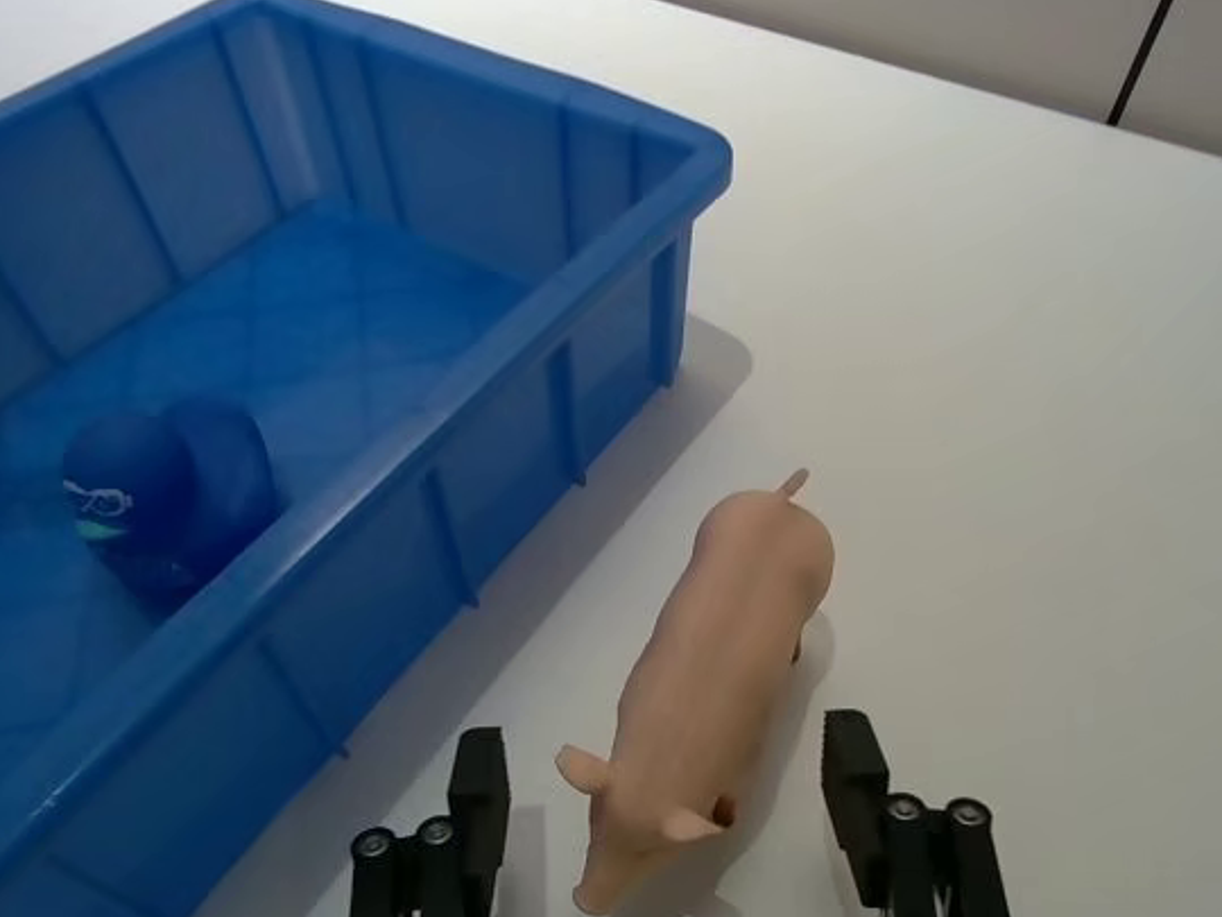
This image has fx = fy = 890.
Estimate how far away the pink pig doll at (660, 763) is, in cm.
17.9
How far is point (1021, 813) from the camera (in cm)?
19.5
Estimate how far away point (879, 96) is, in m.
0.378
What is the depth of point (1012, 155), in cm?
35.2
